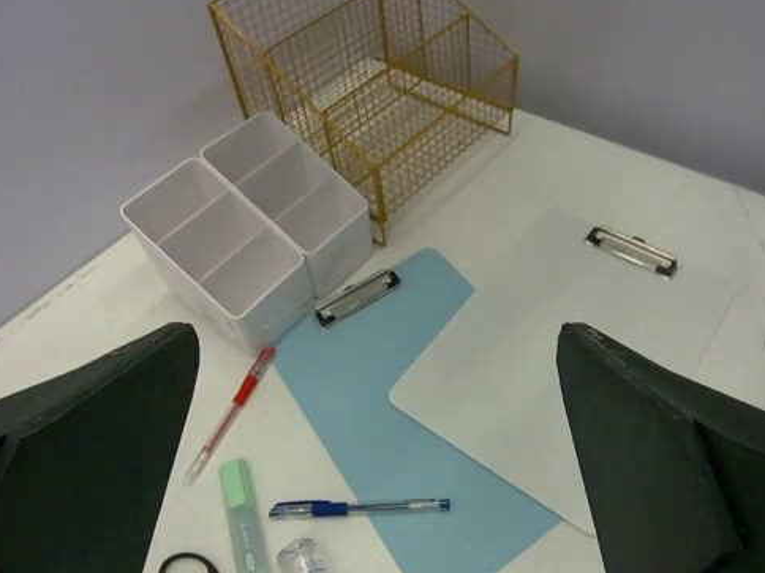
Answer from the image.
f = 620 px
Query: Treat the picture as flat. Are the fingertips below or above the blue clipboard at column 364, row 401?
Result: The fingertips appear above the blue clipboard at column 364, row 401 in the picture.
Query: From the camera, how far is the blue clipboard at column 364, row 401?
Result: That's 57.4 centimeters.
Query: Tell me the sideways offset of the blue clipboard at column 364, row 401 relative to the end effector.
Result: Roughly 2.7 centimeters to the left.
